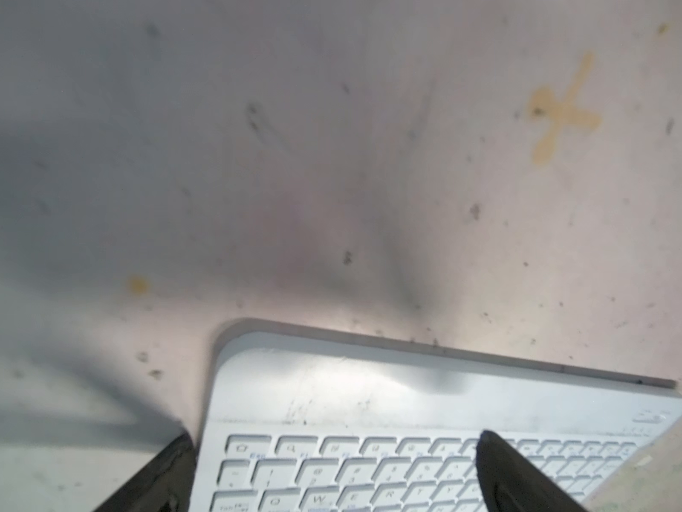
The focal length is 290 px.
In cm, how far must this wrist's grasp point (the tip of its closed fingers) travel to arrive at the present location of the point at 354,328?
3.6

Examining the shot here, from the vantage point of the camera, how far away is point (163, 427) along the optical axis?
83 mm

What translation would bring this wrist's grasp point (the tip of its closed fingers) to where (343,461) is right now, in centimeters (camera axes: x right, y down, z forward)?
(0.3, 2.1, 1.7)

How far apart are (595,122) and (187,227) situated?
4.08 inches

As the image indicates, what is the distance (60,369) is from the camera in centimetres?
6.8

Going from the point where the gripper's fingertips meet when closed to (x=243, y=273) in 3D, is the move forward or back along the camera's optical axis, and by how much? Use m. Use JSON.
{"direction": "back", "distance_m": 0.022}

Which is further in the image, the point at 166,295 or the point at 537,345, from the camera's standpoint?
the point at 537,345

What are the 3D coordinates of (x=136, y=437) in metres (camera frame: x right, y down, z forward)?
(-0.062, 0.051, 0.082)

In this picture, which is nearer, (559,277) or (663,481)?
(559,277)

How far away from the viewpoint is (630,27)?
0.225 feet

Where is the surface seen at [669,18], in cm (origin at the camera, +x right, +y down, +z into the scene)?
(7.5, -5.0, 7.0)

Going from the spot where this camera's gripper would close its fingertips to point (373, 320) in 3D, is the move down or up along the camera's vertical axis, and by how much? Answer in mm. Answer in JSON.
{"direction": "up", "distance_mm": 37}

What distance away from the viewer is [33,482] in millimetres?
80

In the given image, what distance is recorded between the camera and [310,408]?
0.305 ft

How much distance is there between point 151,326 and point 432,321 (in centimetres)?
8.0

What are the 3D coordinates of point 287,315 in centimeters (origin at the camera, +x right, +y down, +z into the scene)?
(-1.5, 1.6, 7.8)

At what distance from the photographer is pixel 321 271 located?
0.245 ft

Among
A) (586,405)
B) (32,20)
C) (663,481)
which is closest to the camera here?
(32,20)

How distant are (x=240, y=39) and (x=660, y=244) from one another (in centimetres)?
14.4

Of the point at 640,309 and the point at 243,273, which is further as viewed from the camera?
the point at 640,309

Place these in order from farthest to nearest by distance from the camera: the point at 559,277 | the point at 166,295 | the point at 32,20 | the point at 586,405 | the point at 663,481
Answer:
the point at 663,481 → the point at 586,405 → the point at 559,277 → the point at 166,295 → the point at 32,20

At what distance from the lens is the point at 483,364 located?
0.351 feet

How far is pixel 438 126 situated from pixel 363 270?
0.120 ft

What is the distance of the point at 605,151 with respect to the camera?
8.1cm

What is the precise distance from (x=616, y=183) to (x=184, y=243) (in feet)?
0.392

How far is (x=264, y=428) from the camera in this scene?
0.300 feet

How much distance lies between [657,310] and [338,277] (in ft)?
0.465
